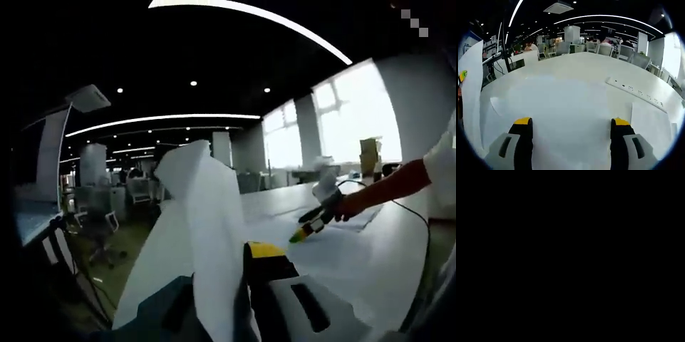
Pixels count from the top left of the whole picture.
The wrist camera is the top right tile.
From the camera's point of view, is the white power strip located at (635, 93) or the table located at (582, 67) farther away?
Answer:
The table.
The large flat sheet located at (557, 102) — depth?
Answer:
Approx. 15.7 cm.
Estimate the camera's range to the point at (516, 114).
Answer:
Approx. 11.9 cm.
Camera distance of the point at (600, 83)?
Answer:
Approx. 22.3 cm.
Need depth of the point at (559, 88) from the camera.
Answer:
Approx. 20.2 cm.
How far is the point at (532, 56) from me, looking through this camera?
Answer:
Approx. 158.9 cm.
